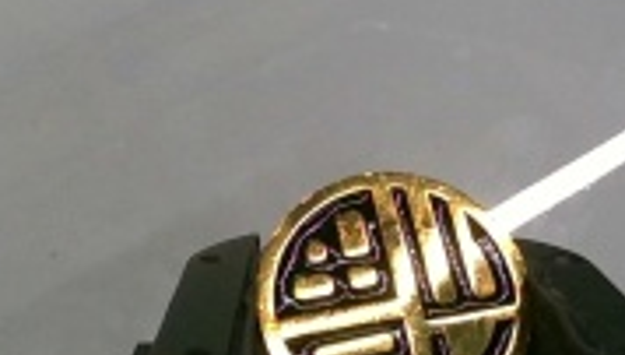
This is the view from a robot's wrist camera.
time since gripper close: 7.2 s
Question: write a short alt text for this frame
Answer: A round gold and dark patterned disc between black gripper fingers, over a grey surface.

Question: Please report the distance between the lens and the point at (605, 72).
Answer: 15.3 cm.

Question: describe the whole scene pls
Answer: A shiny gold disc with dark recessed patterns sits at the bottom of the view, with black gripper parts on either side. Behind it is a mostly bare grey surface, with a white strip running diagonally off the right edge.

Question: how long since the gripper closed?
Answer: 7.2 s

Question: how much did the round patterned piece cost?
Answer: Can't tell its price from a photo.

